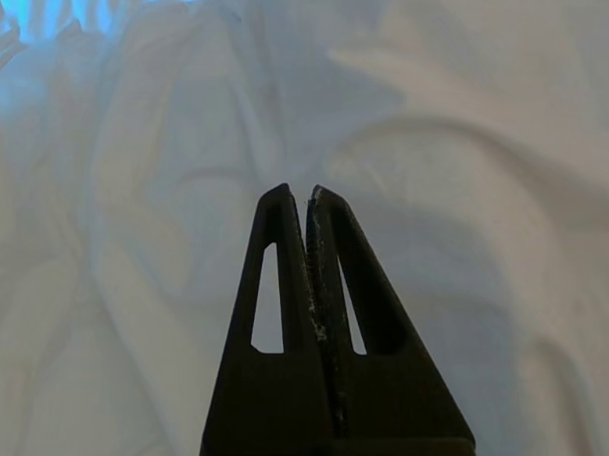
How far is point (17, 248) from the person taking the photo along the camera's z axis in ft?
1.436

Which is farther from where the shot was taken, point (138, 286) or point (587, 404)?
point (138, 286)

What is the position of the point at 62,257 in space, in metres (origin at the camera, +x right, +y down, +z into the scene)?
(-0.208, 0.025, 0.422)

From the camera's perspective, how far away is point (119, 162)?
38.3cm

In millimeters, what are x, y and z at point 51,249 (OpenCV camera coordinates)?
(-222, 19, 429)

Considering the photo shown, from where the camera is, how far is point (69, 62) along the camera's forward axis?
1.730ft

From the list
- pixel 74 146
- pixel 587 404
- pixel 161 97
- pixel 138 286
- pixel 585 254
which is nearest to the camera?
pixel 587 404

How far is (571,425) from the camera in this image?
0.208 m

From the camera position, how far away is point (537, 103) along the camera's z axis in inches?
10.40

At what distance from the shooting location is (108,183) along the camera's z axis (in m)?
0.373

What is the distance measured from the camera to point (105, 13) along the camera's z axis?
0.559 metres

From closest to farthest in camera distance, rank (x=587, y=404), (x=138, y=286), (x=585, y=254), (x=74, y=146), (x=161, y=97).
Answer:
1. (x=587, y=404)
2. (x=585, y=254)
3. (x=138, y=286)
4. (x=161, y=97)
5. (x=74, y=146)

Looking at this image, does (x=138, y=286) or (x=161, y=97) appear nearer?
(x=138, y=286)

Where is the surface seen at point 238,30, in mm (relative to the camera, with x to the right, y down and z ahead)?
(-49, -144, 366)

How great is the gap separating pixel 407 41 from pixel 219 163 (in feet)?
0.480

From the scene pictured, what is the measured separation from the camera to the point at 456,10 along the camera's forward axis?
267mm

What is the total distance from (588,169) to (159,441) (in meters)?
0.307

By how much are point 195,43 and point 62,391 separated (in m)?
0.287

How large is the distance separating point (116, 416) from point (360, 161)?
0.248 metres

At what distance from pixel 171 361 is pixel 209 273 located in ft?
0.190

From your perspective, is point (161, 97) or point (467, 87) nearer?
point (467, 87)

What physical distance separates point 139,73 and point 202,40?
7.1 cm

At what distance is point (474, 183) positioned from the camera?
0.827 feet
